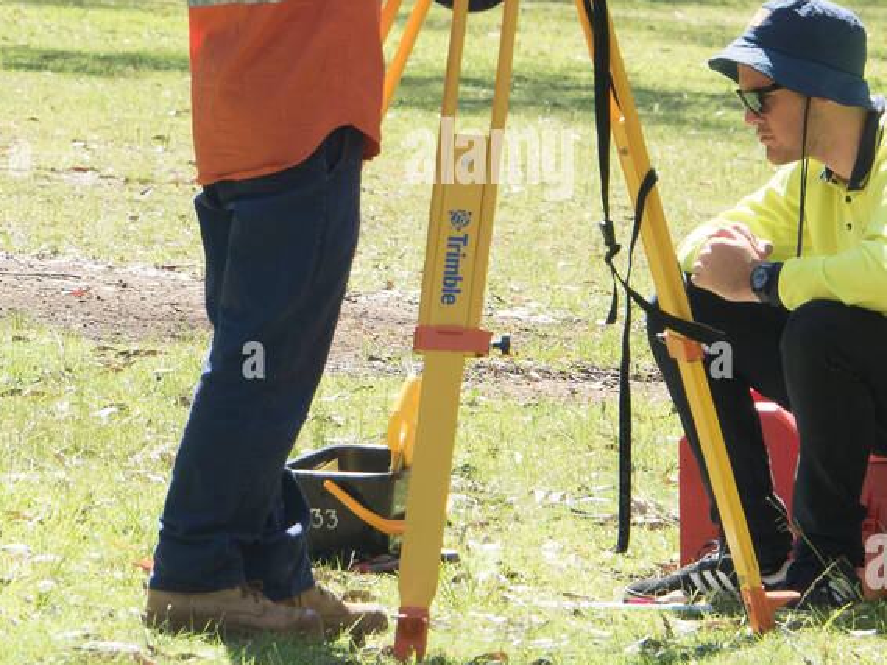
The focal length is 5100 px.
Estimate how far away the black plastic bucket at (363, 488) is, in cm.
1253.9
